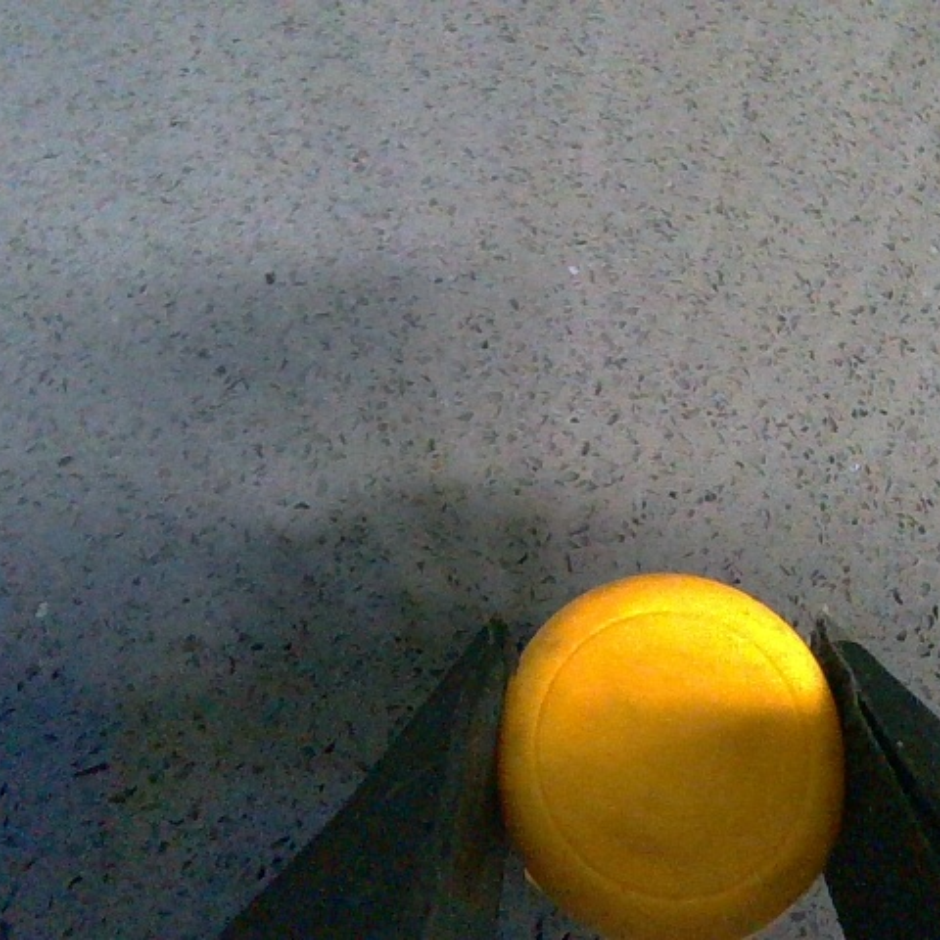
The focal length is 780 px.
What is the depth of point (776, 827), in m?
0.080
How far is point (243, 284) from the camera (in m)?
0.188
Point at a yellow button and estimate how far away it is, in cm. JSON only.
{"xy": [670, 745], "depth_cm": 8.4}
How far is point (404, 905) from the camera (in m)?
0.061
